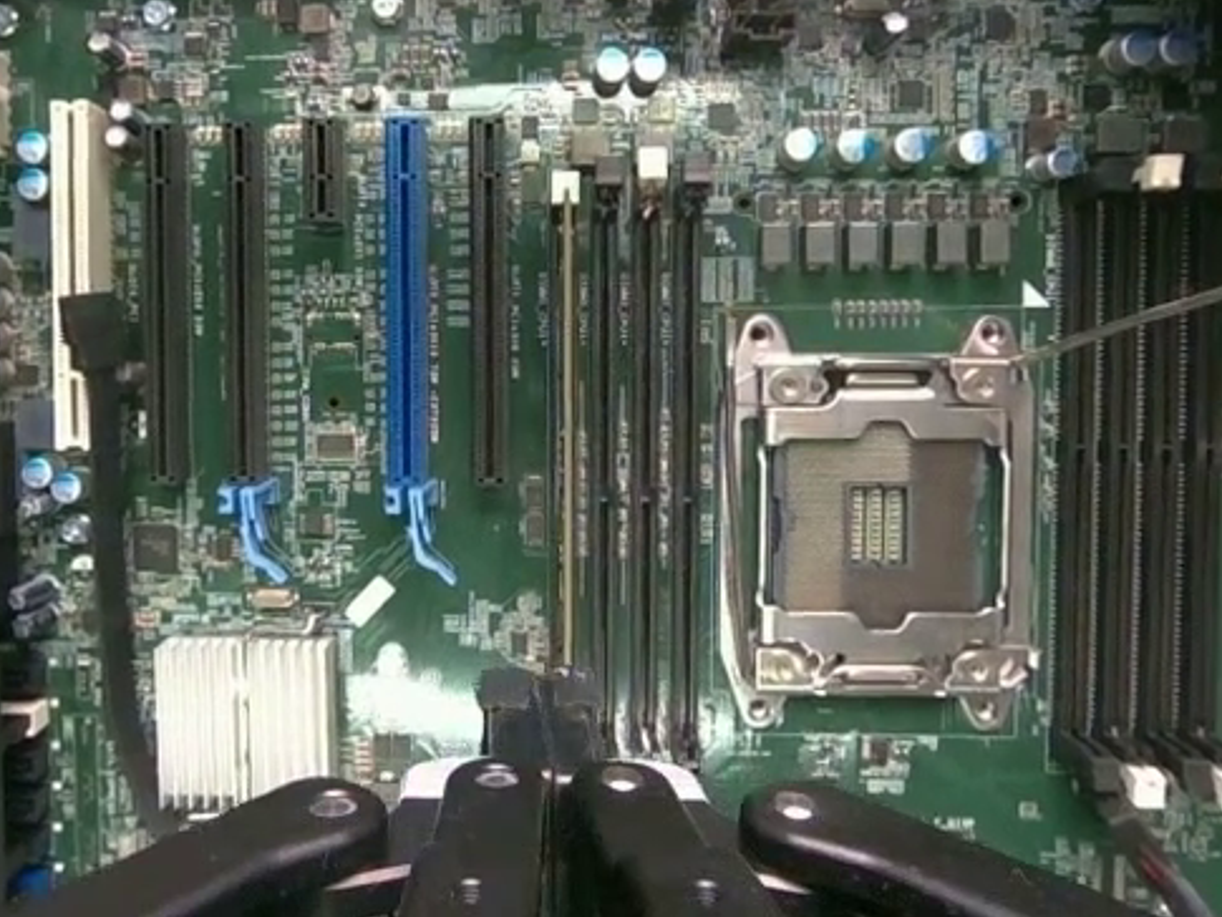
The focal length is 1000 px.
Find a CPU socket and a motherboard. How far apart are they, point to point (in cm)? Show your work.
CPU socket: pixel (888, 474), depth ≈ 24.4 cm
Motherboard: pixel (590, 298), depth ≈ 24.8 cm
Offset across the image ≈ 8.5 cm
Depth offset = 24.8 − 24.4 = 0.4 cm
Distance = √(offset across the image² + depth offset²) = √(8.5² + 0.4²) = 8.5 cm
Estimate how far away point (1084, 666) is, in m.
0.244
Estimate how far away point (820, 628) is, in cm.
24.5
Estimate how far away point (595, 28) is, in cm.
24.8
